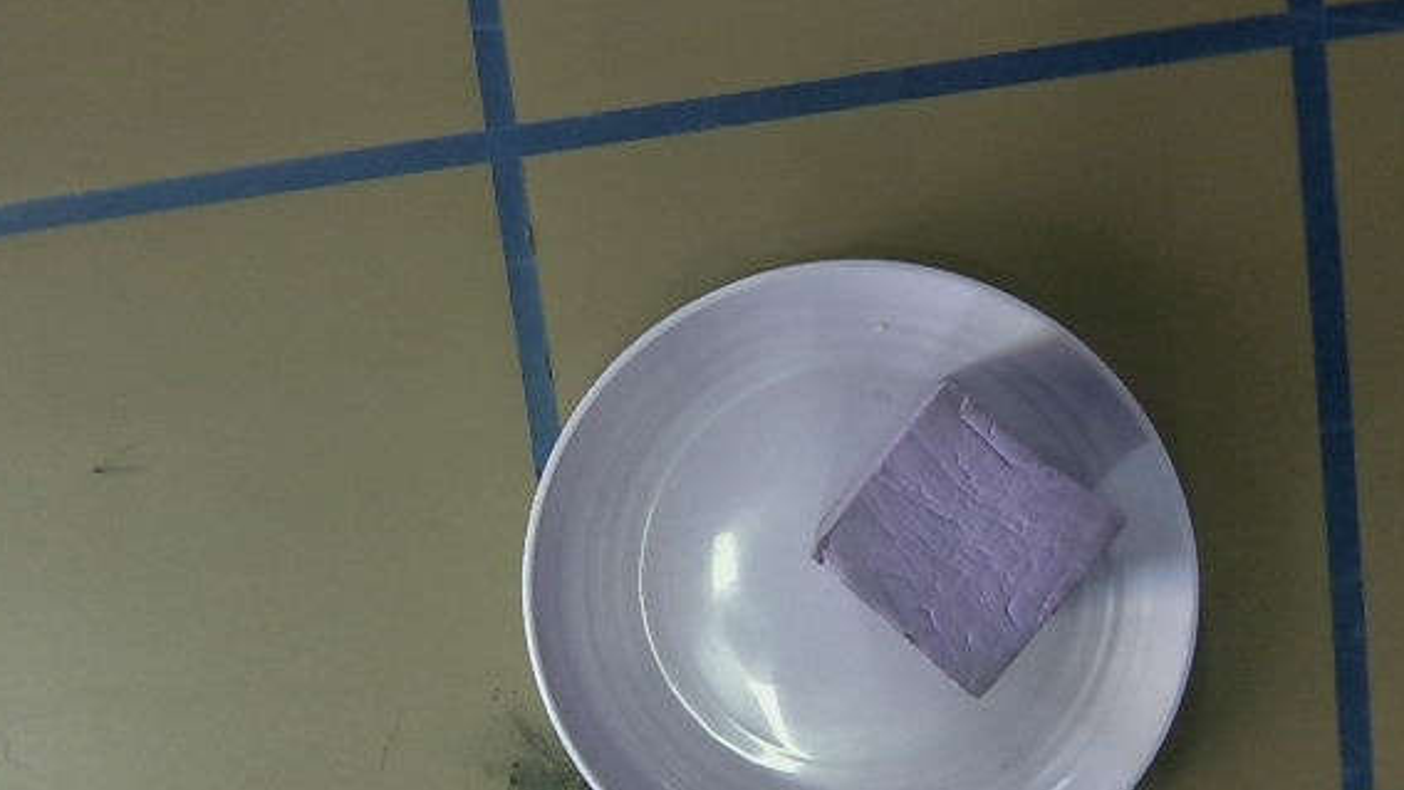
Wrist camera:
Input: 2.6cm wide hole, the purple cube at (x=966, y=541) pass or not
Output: no
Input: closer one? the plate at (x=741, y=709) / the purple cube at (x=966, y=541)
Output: the purple cube
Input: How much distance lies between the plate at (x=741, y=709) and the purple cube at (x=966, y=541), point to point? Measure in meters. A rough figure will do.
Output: 0.11m
